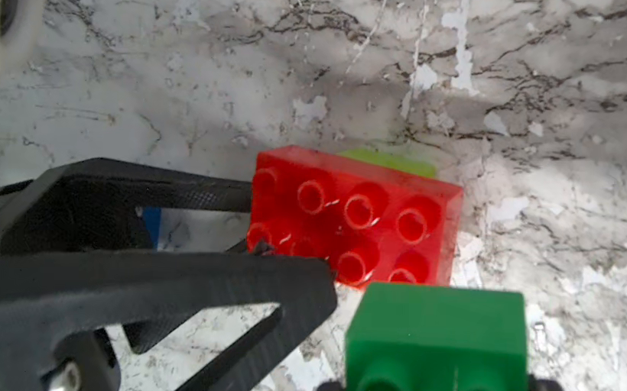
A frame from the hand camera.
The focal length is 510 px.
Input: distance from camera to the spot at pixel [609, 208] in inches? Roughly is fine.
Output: 6
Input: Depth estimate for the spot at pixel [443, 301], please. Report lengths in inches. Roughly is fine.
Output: 4
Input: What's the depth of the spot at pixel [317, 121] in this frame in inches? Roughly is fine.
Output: 8
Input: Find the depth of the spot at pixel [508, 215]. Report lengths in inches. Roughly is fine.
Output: 7
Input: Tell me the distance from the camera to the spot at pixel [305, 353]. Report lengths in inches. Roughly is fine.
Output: 9
